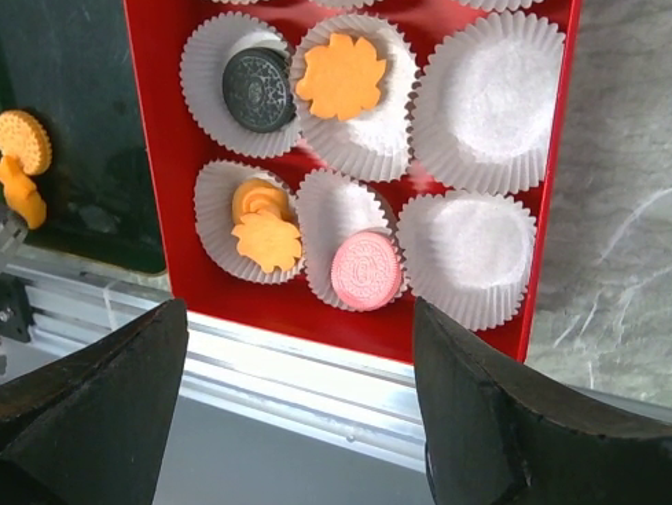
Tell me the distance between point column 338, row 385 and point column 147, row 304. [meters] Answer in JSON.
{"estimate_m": 0.168}
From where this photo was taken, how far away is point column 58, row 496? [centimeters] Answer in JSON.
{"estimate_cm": 7.6}
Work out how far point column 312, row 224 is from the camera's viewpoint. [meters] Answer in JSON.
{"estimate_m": 0.309}
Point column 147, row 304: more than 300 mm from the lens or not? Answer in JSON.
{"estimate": true}
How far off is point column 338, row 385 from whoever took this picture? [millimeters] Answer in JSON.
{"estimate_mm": 381}
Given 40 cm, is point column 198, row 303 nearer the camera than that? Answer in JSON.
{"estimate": true}
